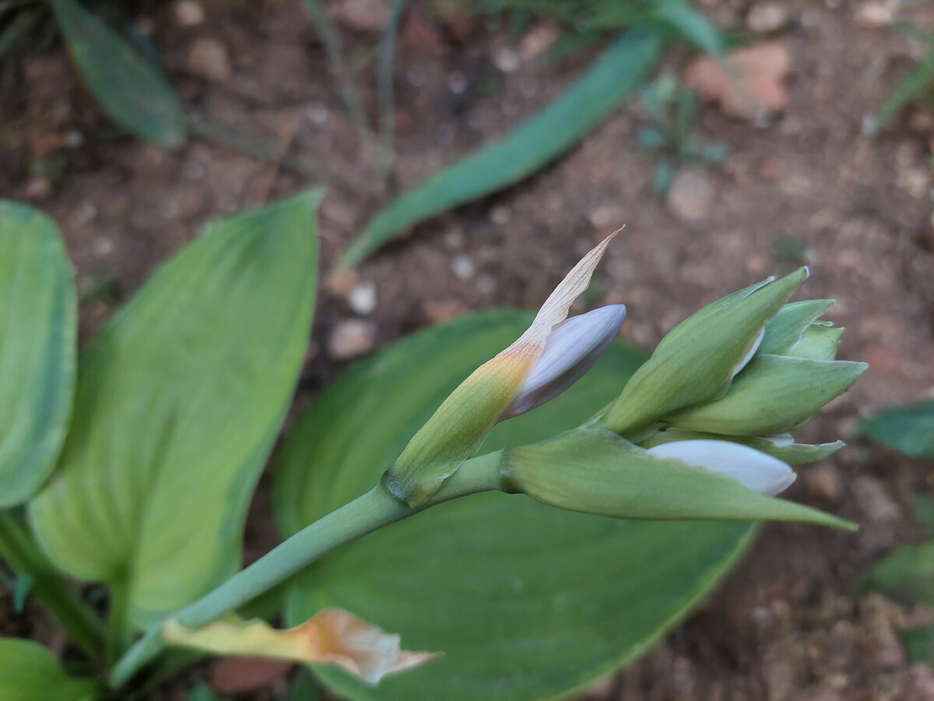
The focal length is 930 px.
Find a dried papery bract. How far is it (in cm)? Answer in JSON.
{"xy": [484, 396], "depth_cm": 10.8}
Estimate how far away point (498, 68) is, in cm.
30.7
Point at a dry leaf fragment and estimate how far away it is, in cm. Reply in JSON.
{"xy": [305, 642], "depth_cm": 12.8}
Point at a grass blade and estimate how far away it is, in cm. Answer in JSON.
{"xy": [520, 145], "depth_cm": 27.9}
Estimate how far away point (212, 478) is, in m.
0.181
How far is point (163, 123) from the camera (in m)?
0.272
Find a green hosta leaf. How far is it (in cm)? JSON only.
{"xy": [185, 412], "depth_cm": 18.7}
